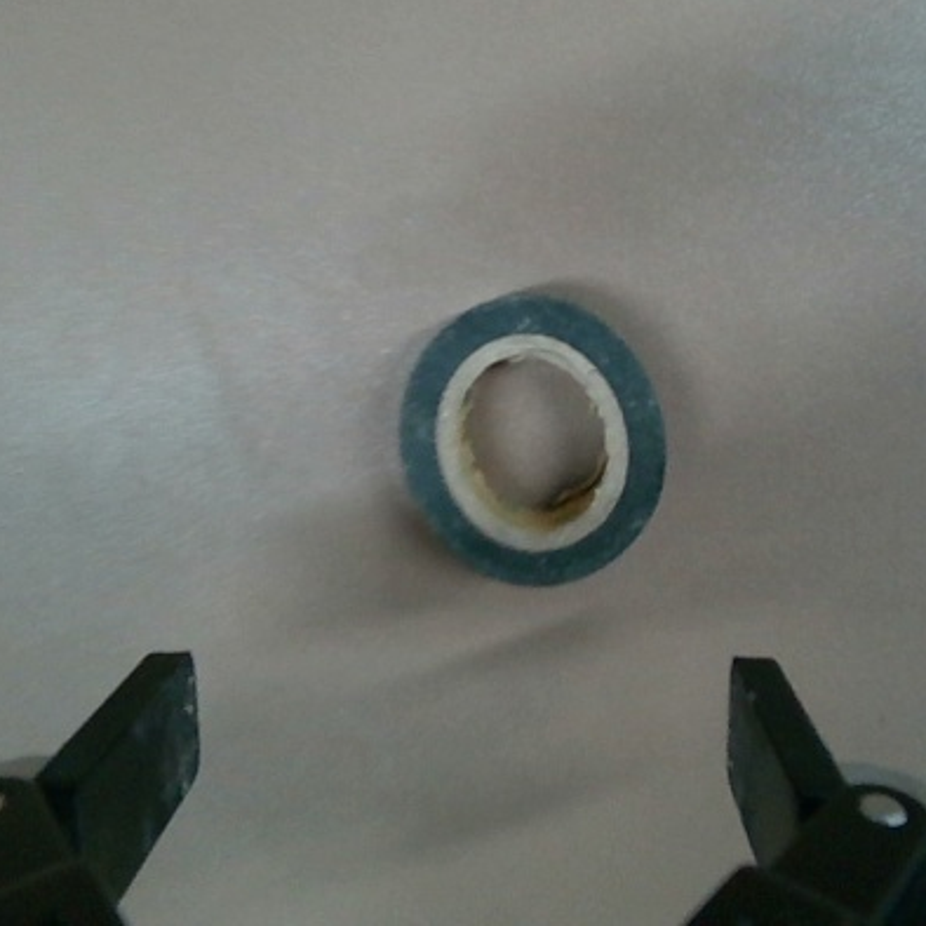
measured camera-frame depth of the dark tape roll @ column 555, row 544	17 cm
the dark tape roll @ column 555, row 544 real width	5 cm
